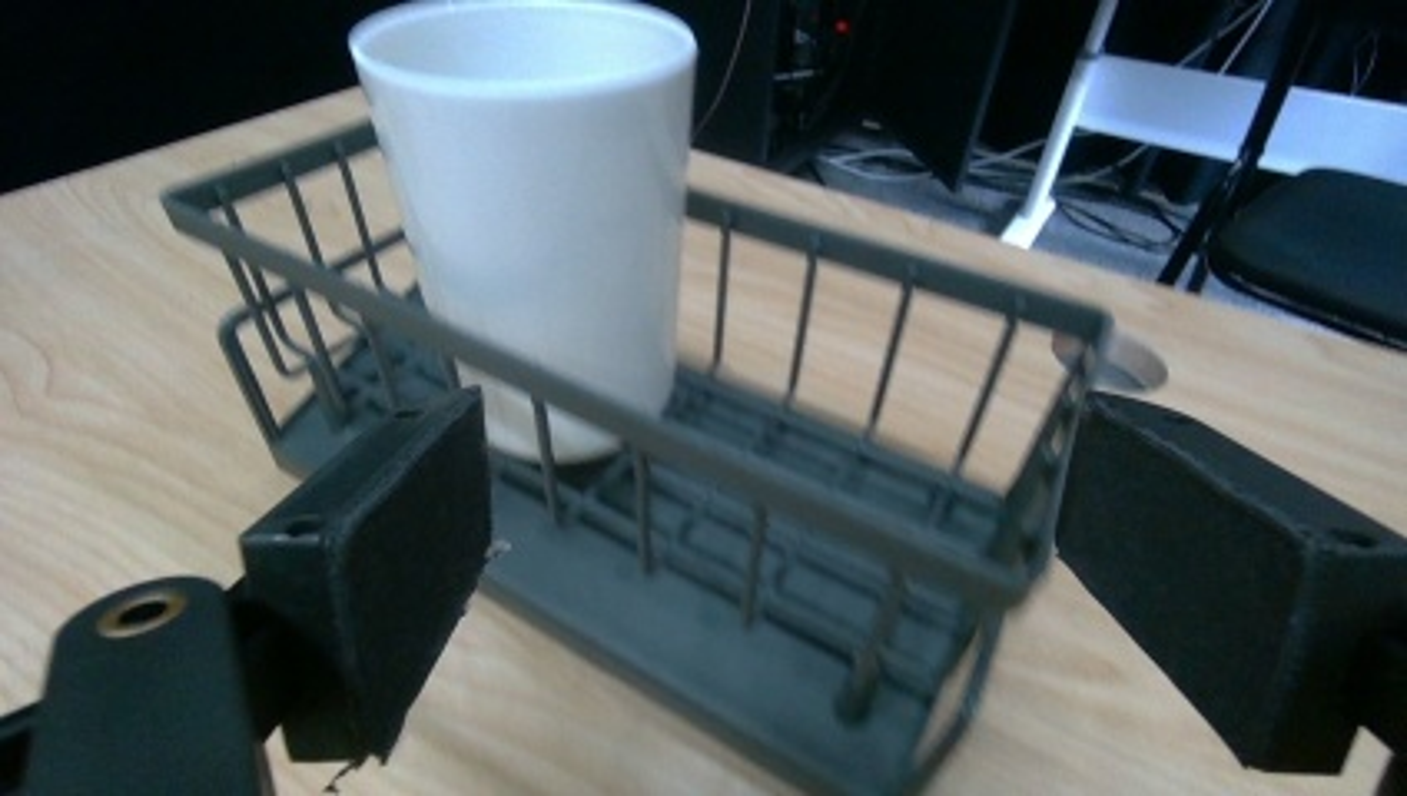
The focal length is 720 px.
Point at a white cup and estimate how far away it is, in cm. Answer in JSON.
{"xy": [529, 94], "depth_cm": 12.8}
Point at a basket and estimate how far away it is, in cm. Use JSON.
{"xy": [784, 558], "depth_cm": 19.3}
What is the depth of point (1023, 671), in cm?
20.9
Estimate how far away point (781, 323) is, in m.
0.335
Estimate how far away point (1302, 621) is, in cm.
6.1
